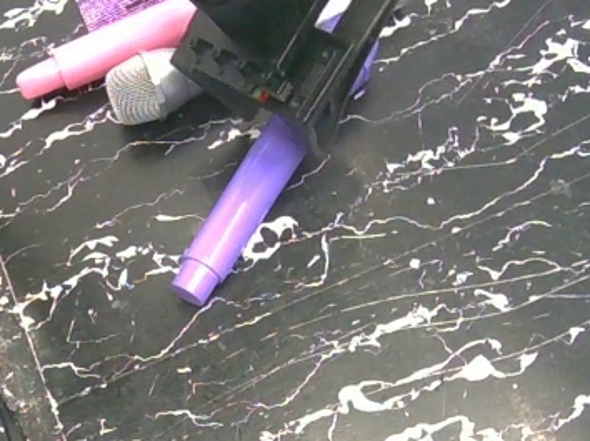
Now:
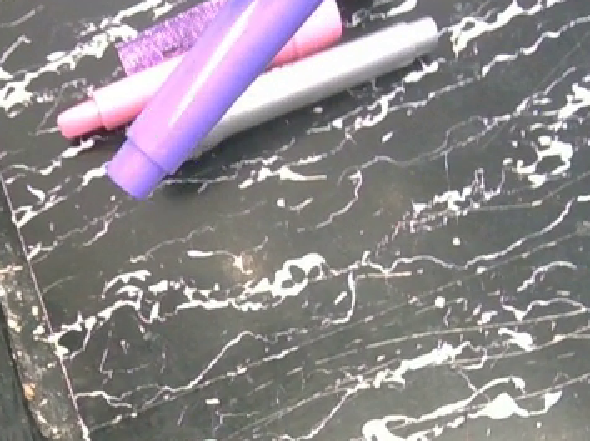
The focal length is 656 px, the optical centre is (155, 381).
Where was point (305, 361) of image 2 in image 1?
[279, 327]
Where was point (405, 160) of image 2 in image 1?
[378, 118]
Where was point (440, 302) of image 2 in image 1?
[415, 263]
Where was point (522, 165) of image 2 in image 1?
[496, 122]
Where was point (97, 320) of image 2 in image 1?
[63, 288]
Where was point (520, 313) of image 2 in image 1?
[496, 274]
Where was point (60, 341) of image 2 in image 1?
[25, 312]
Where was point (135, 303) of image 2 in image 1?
[103, 270]
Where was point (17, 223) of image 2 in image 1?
out of view
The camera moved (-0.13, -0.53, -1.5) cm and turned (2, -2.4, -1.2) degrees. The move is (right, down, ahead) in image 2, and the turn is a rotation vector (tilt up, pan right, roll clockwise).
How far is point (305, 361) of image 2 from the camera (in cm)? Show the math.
In image 1: (279, 327)
Lens distortion: small
With the camera's turn undone = (279, 327) rotated by (-2, 2.4, 1.2) degrees = (308, 353)
Shift in y = 353 − 361 = -8 px, too small to triangulate
Depth by eye ≈ 44.1 cm
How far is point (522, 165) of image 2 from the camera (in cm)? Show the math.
In image 1: (496, 122)
Lens distortion: small
With the camera's turn undone = (496, 122) rotated by (-2, 2.4, 1.2) degrees = (532, 150)
Shift in y = 150 − 165 = -15 px
Pixels from centre = 150 − 381 = -231 px
Depth = (focal length × move down − pixels from centre × move ahead) ÷ shift = (656 × (-0.53) − (-231) × (-1.5)) ÷ (-15) = (-347.68 − 346.5) ÷ (-15) = -694.18 ÷ (-15) = 46.3 cm
